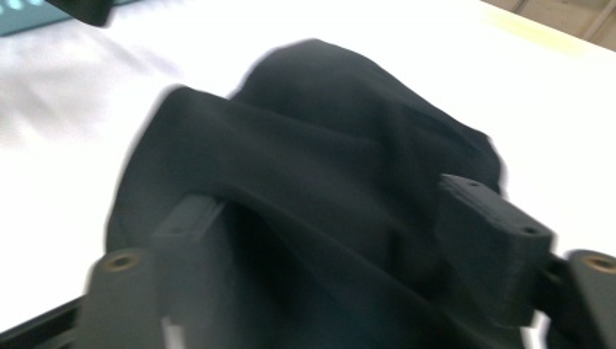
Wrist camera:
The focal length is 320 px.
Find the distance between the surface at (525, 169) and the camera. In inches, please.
Its depth is about 8.0 in.

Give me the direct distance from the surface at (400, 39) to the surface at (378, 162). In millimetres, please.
Roughly 162 mm.

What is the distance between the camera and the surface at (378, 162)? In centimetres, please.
About 19.7 cm from the camera.

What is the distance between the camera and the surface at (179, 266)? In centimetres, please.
The camera is 6.7 cm from the surface at (179, 266).

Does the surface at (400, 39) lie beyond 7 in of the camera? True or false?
true

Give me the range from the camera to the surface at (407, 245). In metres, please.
Estimated at 0.164 m.

